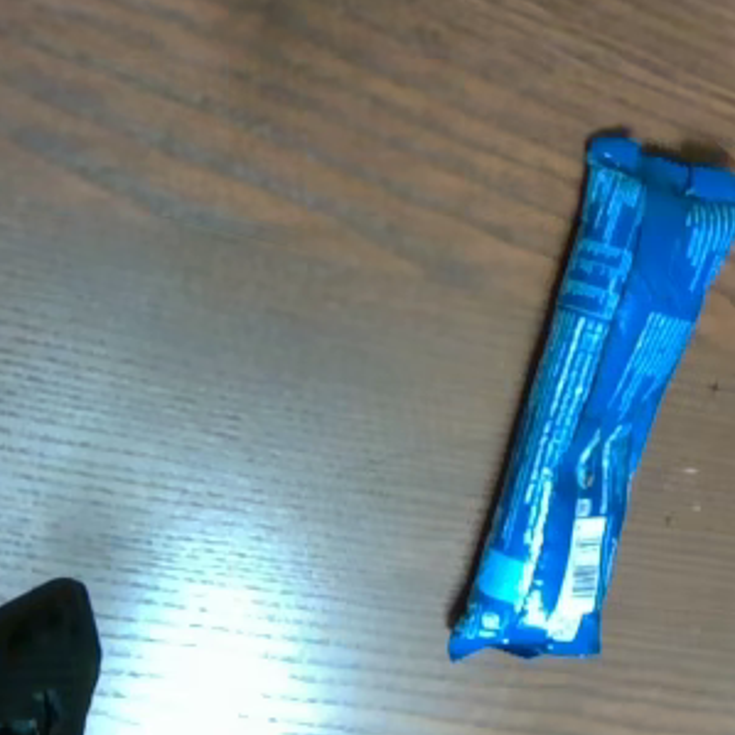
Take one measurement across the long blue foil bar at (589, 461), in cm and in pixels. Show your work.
Physical span ≈ 18.9 cm
Endpoints: (535, 655), (675, 160)
Span in pixels = √((675 - 535)² + (655 - 160)²) = 514 px
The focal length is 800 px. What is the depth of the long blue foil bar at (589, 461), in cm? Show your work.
Depth = focal length × physical span / span in pixels = 800 × 18.9 / 514 = 29.4 cm
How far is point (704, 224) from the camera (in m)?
0.271
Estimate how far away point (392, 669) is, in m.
0.311
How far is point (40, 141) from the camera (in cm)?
23.8
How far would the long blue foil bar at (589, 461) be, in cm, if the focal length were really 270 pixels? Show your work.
Depth = focal length × physical span / span in pixels = 270 × 18.9 / 514 = 9.9 cm
